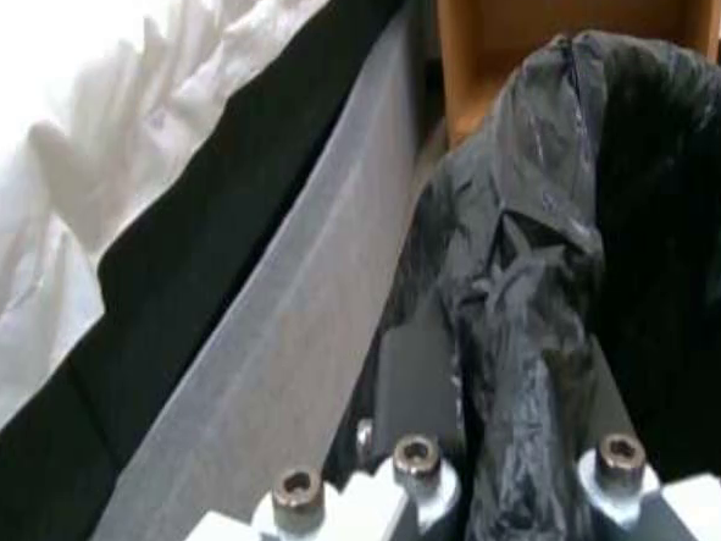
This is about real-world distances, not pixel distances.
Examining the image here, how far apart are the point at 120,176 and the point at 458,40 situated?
0.733m

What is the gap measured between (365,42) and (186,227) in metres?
0.471

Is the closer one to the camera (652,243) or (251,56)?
(652,243)

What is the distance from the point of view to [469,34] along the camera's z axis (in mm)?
1044

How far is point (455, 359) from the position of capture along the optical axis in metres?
0.112

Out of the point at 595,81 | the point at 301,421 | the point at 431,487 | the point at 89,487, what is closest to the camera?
the point at 431,487

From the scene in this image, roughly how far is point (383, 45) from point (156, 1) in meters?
0.623

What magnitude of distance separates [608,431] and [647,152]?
0.085m

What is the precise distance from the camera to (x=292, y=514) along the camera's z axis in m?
0.091

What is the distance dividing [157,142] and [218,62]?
80 mm

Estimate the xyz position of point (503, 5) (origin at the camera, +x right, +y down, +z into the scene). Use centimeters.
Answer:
(28.0, -38.6, 115.5)

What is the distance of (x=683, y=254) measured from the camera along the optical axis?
17.6 cm

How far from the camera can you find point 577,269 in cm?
11.3

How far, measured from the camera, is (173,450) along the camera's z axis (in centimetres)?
43.1

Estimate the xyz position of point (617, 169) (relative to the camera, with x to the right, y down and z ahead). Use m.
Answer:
(0.071, -0.021, 0.159)

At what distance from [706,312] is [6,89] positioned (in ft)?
0.862

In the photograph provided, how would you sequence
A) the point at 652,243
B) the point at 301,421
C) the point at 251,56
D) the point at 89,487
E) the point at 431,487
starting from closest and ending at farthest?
the point at 431,487 → the point at 652,243 → the point at 89,487 → the point at 251,56 → the point at 301,421

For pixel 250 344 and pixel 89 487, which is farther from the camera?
pixel 250 344

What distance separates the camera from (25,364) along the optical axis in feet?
0.893

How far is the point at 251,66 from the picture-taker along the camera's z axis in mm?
480

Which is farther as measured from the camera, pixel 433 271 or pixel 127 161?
pixel 127 161

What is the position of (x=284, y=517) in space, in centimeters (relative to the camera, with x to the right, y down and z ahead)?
(-1.1, 2.8, 9.1)

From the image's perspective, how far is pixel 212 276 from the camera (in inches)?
20.07
